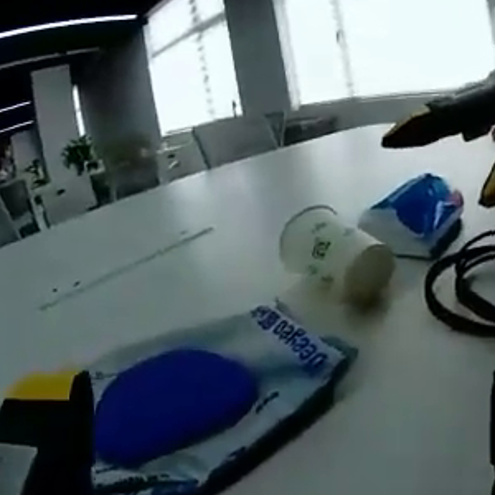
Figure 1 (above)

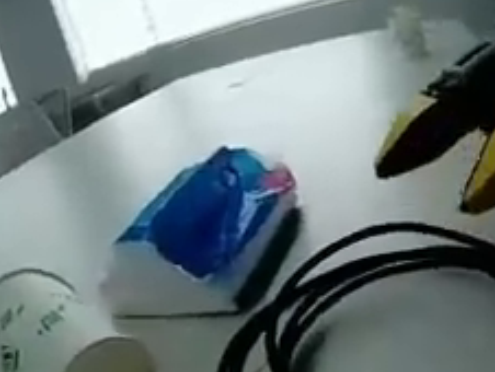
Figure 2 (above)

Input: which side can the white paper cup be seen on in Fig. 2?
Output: left
